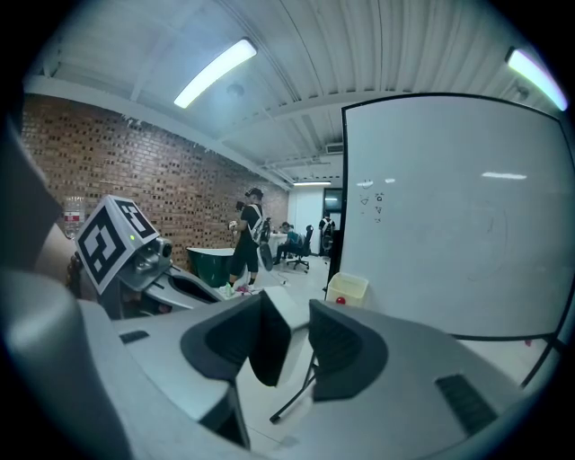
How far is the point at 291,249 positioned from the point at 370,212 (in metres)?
3.074

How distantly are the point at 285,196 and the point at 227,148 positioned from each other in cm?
268.2

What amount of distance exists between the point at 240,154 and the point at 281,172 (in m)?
1.345

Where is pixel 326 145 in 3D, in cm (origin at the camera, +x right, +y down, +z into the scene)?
(76.6, -159.0, 237.1)

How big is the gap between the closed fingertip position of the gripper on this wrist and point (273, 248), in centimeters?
352.9

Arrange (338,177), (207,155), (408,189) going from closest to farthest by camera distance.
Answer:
1. (408,189)
2. (207,155)
3. (338,177)

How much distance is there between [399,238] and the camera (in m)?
0.367

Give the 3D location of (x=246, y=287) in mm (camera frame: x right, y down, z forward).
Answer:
(-660, 971, 2045)

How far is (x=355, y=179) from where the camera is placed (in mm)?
467

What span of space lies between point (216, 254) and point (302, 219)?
2.828 m

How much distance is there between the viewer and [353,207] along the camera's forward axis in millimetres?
472

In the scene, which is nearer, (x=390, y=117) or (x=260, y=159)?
(x=390, y=117)

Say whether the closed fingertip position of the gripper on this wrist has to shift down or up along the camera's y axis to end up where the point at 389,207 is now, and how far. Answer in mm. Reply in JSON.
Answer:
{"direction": "up", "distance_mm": 118}

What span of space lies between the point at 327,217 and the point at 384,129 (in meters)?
3.419

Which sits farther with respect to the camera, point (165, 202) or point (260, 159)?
point (260, 159)

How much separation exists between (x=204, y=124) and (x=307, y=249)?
348.3 cm

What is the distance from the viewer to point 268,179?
3.731 meters

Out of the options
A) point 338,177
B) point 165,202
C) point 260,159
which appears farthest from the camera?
point 338,177

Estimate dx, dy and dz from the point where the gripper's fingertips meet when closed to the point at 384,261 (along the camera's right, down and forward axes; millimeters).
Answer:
(333, 64, 288)

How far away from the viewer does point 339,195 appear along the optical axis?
12.683 ft

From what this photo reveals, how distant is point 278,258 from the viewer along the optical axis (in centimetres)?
352.6

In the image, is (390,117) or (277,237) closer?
(390,117)

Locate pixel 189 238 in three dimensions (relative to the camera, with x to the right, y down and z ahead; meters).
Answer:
(-1.637, 0.189, 1.971)

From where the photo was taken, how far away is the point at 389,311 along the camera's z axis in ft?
1.185

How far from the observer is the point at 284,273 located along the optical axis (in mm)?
2944

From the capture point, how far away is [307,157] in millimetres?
2945

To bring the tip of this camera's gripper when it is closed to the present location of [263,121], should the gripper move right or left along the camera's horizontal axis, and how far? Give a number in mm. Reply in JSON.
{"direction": "left", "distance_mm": 360}
